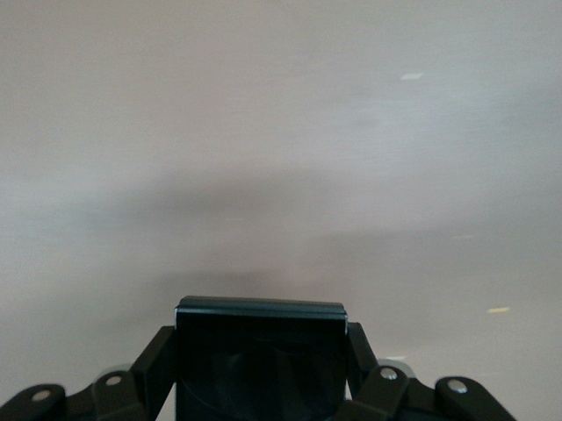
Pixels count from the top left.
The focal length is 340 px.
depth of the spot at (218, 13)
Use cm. 23.1 centimeters
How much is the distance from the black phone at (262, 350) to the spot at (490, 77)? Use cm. 22.8 centimeters
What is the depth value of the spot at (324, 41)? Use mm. 230 millimeters
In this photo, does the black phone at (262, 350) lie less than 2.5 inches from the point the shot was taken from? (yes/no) no
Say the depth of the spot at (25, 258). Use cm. 25.7 centimeters
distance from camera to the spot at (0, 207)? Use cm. 25.3 centimeters
